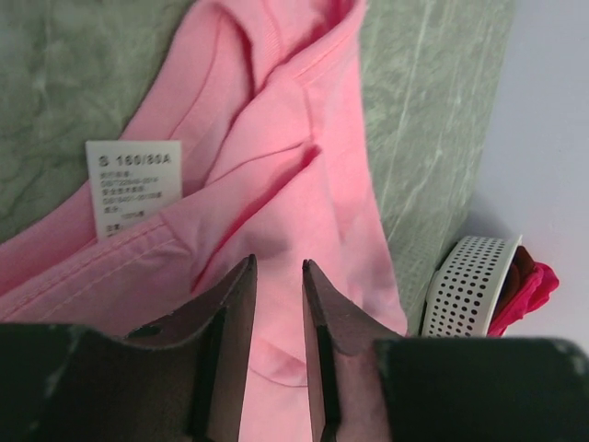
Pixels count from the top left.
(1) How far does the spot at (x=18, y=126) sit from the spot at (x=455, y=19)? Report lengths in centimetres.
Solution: 35.8 centimetres
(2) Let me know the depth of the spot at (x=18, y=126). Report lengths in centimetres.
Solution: 9.2 centimetres
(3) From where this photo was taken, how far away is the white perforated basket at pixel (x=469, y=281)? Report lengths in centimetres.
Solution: 48.6 centimetres
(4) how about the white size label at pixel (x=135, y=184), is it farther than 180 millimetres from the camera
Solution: no
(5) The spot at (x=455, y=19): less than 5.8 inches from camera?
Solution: no
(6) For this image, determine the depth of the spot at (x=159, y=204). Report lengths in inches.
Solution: 4.9 inches
